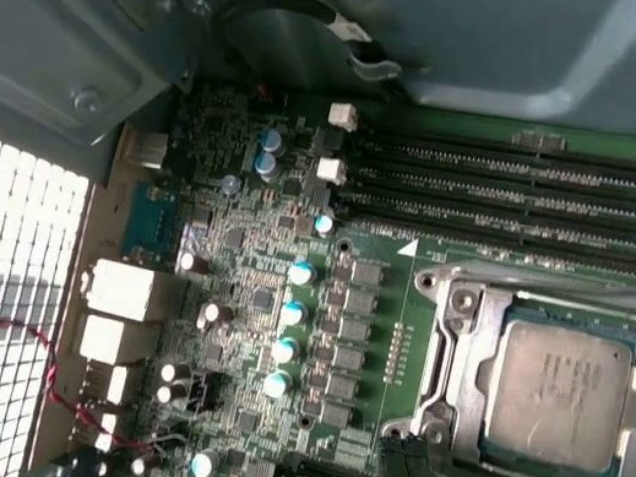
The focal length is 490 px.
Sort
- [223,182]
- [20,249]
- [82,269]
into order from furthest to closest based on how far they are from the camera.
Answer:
1. [223,182]
2. [82,269]
3. [20,249]

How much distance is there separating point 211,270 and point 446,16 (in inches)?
4.68

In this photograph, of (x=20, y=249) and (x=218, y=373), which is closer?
(x=20, y=249)

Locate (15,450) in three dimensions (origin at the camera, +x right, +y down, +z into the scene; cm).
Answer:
(-9.8, 6.9, 14.8)

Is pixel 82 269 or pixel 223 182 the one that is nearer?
pixel 82 269

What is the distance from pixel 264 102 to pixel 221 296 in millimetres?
77

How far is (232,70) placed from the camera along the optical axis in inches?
7.28

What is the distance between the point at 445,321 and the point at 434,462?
0.155ft

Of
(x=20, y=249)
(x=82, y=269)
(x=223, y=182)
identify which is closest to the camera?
(x=20, y=249)

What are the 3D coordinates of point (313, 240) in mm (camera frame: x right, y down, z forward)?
(-2, 1, 184)

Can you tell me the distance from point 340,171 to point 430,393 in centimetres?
8.2

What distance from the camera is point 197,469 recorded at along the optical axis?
0.170 metres

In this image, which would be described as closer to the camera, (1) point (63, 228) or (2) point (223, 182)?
(1) point (63, 228)

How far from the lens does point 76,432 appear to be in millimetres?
174

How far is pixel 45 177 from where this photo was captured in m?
0.144

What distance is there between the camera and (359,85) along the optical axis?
0.184 meters

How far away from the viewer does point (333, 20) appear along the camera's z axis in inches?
5.69

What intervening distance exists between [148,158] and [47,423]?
0.099 metres

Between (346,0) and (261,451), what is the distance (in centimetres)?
15.3

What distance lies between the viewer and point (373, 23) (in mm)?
149

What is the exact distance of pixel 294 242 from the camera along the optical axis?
7.31 inches

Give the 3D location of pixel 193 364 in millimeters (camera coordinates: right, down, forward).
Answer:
(-49, 49, 185)

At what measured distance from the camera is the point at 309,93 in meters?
0.195
